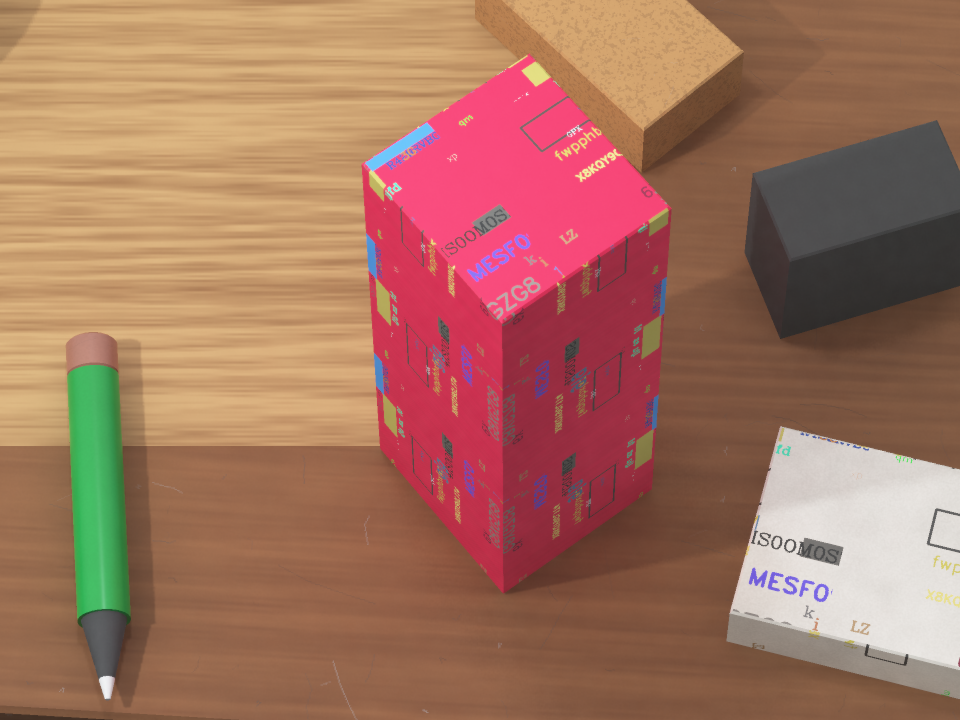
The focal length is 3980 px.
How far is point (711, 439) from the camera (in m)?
1.418
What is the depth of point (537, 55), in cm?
147.6
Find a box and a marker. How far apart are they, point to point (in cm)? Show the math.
Box: pixel (855, 229), depth ≈ 139.1 cm
Marker: pixel (98, 499), depth ≈ 138.8 cm
Difference across the image ≈ 28.0 cm
Depth difference = 139.1 - 138.8 = 0.3 cm
Straight-line distance = √(difference across the image² + depth difference²) = √(28.0² + 0.3²) = 28.0 cm
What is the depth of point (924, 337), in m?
1.437
